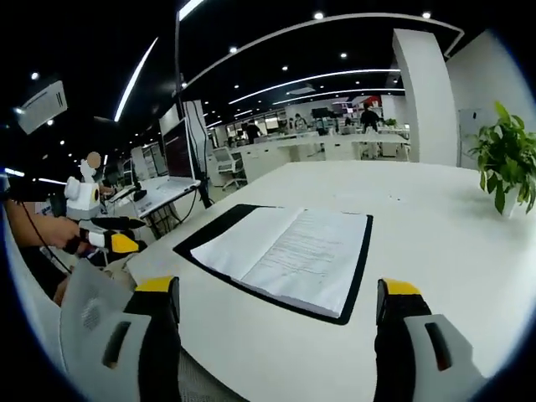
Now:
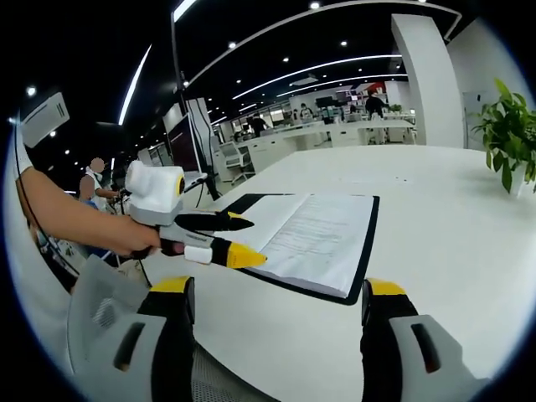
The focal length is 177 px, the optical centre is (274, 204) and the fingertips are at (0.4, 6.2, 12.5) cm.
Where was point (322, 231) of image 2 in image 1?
[316, 250]
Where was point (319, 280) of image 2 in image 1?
[312, 300]
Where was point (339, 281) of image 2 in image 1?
[332, 301]
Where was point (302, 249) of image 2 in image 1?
[295, 268]
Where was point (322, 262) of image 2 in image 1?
[315, 282]
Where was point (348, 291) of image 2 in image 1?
[340, 312]
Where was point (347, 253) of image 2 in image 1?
[339, 273]
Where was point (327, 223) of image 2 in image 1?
[320, 241]
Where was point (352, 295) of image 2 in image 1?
[344, 315]
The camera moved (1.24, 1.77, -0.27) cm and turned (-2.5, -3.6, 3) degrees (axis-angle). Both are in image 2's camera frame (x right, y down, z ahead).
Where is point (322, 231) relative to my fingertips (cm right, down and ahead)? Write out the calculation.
In image 1: (316, 250)
Lens distortion: small
With the camera's turn undone = (316, 250) rotated by (2.5, 3.6, -3) degrees = (330, 240)
Shift in y = 240 - 231 = 9 px, too small to triangulate
Depth by eye ≈ 34.5 cm
Right of the camera ≈ 9.7 cm
Down from the camera ≈ 5.4 cm
From the fingertips = (right, down, depth) - fingertips = (9.7, 5.4, 34.5) - (0.4, 6.2, 12.5) = (9.3, -0.8, 22.0) cm
Between the fingers? no
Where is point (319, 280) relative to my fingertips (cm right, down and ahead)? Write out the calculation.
In image 1: (312, 300)
Lens distortion: too large to triangulate
Depth by eye ≈ 23.3 cm
Right of the camera ≈ 6.4 cm
Down from the camera ≈ 11.0 cm
From the fingertips = (right, down, depth) - fingertips = (6.4, 11.0, 23.3) - (0.4, 6.2, 12.5) = (6.0, 4.8, 10.8) cm
Between the fingers? no
